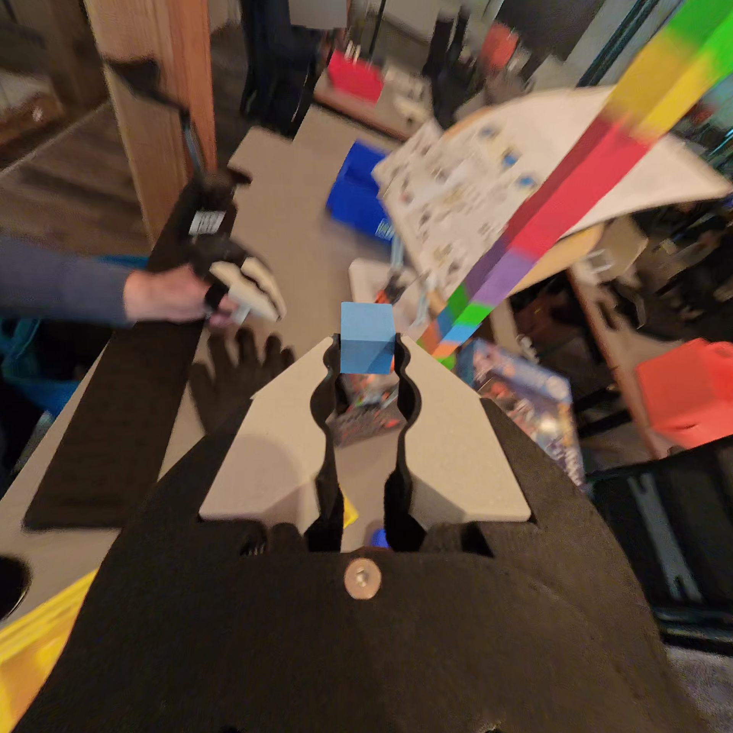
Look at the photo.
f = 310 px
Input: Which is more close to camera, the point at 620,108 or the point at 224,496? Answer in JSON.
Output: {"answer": "point at 224,496"}
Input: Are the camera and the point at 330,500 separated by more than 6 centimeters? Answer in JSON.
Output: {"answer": true}
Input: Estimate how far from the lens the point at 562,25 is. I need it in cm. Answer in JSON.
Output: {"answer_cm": 482.1}
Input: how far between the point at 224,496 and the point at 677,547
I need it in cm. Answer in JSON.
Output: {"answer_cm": 159.3}
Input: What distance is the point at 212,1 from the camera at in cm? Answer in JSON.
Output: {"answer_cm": 335.0}
